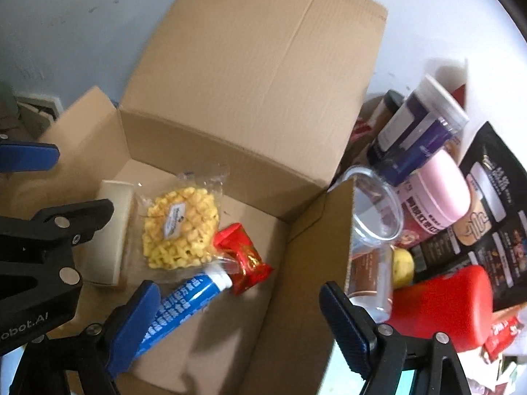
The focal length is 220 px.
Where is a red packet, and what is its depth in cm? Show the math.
Pixel: (233, 241)
Edge pixels: (222, 230), (255, 284)
Span in pixels = sqrt((255 - 222)^2 + (284 - 230)^2) = 63 px
Real span ≈ 6.3 cm
Depth = focal length * real span / span in pixels = 220 * 6.3 / 63 = 22.0 cm
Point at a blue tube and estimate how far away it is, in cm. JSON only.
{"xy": [189, 298], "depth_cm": 18.5}
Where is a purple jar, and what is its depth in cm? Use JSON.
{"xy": [403, 154], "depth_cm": 16.4}
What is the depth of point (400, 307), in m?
0.214
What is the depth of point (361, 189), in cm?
20.9
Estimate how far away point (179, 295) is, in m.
0.186
